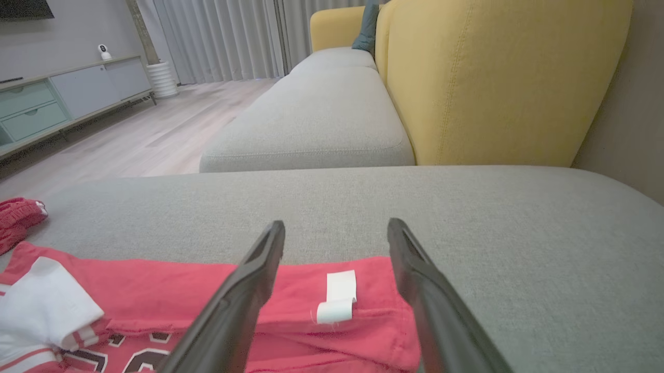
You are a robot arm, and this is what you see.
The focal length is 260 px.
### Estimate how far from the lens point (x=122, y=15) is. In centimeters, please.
265.4 centimeters

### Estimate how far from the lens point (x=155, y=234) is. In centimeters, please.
32.4 centimeters

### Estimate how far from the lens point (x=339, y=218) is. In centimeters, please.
31.7 centimeters

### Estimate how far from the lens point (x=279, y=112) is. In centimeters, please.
77.1 centimeters

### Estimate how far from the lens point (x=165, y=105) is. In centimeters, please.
266.1 centimeters

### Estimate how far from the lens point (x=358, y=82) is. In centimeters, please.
108.1 centimeters

